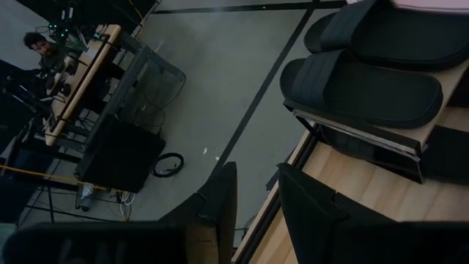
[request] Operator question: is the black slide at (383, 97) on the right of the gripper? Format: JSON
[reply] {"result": true}
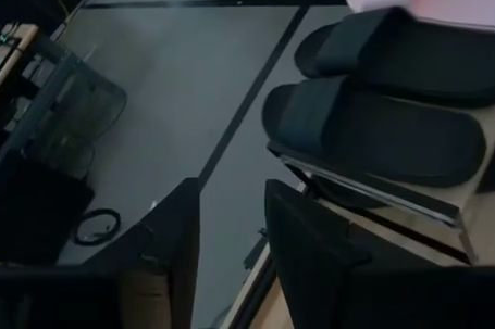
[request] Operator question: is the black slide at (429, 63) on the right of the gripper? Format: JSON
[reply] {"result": true}
